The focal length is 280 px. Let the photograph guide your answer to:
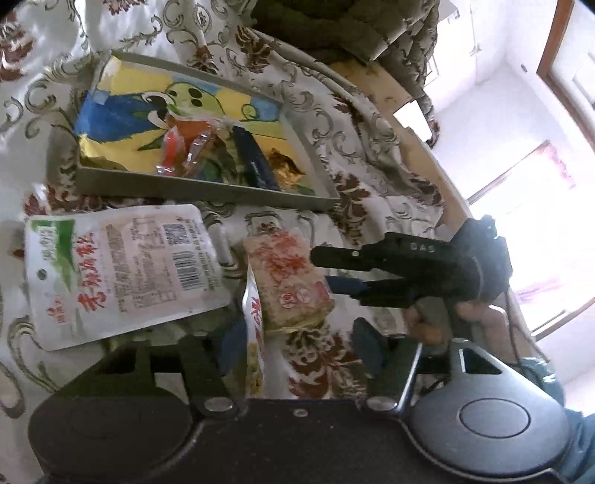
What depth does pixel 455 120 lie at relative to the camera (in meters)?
2.372

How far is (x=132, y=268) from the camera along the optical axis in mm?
169

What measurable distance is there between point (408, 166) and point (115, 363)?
2.021 feet

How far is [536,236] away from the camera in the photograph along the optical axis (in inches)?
80.18

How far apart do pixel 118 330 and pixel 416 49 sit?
3.299ft

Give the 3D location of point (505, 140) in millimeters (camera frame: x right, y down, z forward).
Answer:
(2093, -1193, 2086)

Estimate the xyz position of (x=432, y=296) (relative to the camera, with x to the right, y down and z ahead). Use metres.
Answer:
(0.130, 0.039, 0.252)

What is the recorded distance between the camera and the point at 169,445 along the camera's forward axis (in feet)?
0.139

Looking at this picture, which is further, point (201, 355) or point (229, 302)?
point (229, 302)

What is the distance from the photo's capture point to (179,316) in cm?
18.8

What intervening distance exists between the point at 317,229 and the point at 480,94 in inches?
121.25

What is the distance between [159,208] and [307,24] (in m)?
0.688

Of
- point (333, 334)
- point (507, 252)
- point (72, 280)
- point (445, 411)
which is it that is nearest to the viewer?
point (445, 411)

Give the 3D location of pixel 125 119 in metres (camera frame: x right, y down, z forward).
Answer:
(-0.211, -0.166, 0.256)

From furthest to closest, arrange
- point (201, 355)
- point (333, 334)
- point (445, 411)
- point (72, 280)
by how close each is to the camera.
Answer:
point (333, 334) → point (72, 280) → point (201, 355) → point (445, 411)

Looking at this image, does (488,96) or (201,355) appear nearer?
(201,355)

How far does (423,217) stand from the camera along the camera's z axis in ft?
1.552

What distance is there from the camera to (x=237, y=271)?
266mm

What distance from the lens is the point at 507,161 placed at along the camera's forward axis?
2119mm

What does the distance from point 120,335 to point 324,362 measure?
8.30 inches

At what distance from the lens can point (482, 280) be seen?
222mm

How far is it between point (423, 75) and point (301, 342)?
0.959 m

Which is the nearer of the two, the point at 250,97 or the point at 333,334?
the point at 333,334
